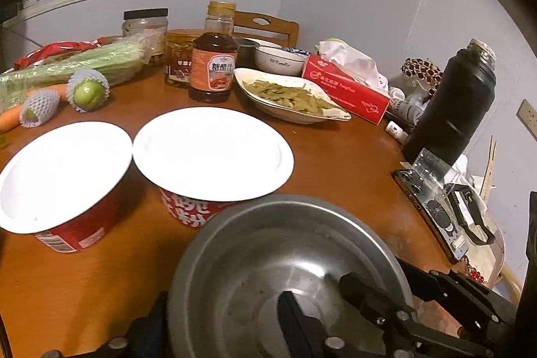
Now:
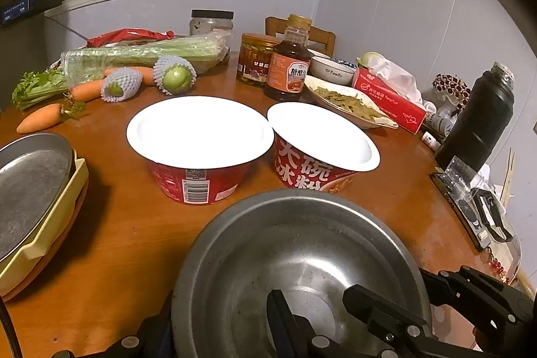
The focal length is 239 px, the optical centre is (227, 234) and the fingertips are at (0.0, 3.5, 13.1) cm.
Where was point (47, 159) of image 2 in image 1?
out of view
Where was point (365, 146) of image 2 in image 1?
[277, 150]
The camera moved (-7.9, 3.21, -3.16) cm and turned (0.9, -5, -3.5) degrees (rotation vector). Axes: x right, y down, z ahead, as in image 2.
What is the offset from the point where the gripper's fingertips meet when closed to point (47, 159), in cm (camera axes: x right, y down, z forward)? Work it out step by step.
In image 1: out of view, so can't triangulate
Estimated depth ≈ 15.6 cm
Right of the camera ≈ -15.6 cm
Down from the camera ≈ -6.5 cm
Offset = (right, down, depth) - fingertips = (-15.6, -6.5, 15.6) - (0.0, 3.5, 13.1) = (-15.6, -10.0, 2.5) cm
Would the fingertips close on that exact spot? no
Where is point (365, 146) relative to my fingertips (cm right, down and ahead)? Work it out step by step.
In image 1: (277, 150)
Lens distortion: too large to triangulate
Estimated depth ≈ 19.0 cm
Right of the camera ≈ 13.2 cm
Down from the camera ≈ -8.4 cm
Offset = (right, down, depth) - fingertips = (13.2, -8.4, 19.0) - (0.0, 3.5, 13.1) = (13.2, -11.9, 5.9) cm
Would the fingertips close on that exact spot? no
